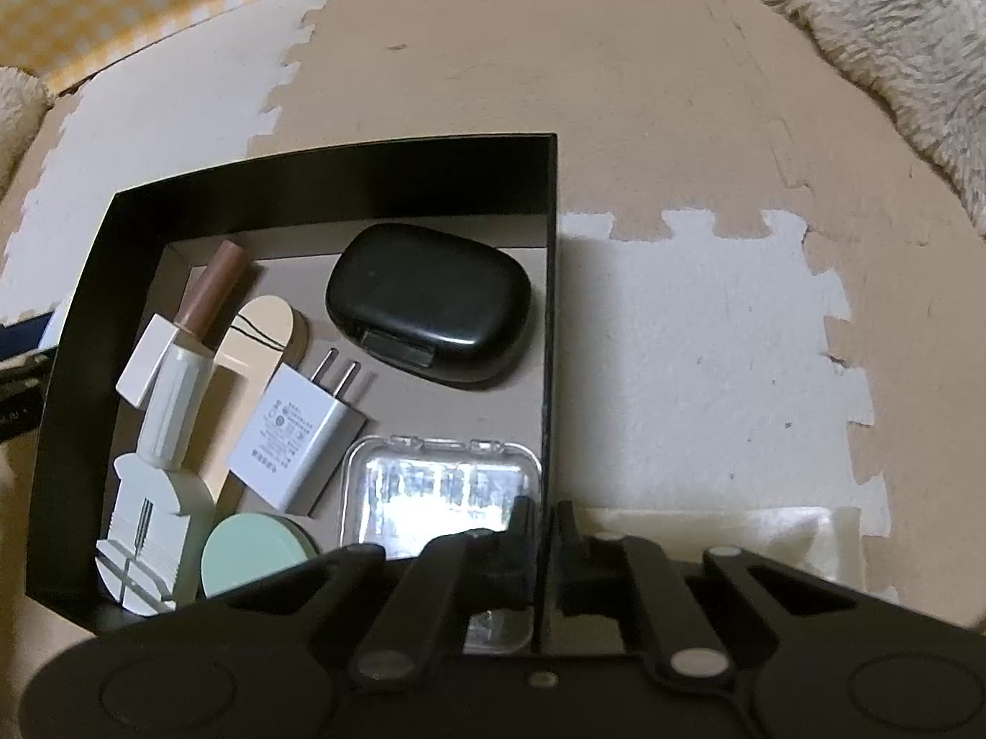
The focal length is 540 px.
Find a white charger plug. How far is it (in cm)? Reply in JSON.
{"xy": [298, 433], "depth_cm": 17.6}
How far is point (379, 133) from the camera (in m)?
0.26
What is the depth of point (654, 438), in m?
0.20
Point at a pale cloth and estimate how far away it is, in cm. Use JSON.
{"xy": [751, 527], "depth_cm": 18.0}
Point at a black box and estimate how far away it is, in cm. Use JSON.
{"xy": [320, 182], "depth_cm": 18.1}
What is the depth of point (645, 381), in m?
0.20
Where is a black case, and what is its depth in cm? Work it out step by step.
Location: (428, 304)
Edges: (409, 373), (452, 234)
Size in the image = √((452 − 409)² + (373 − 234)²) = 145 px
Actual size ≈ 5.4 cm
Distance from the camera = focal length × actual size ÷ size in the image = 540 × 5.4 ÷ 145 = 20.1 cm
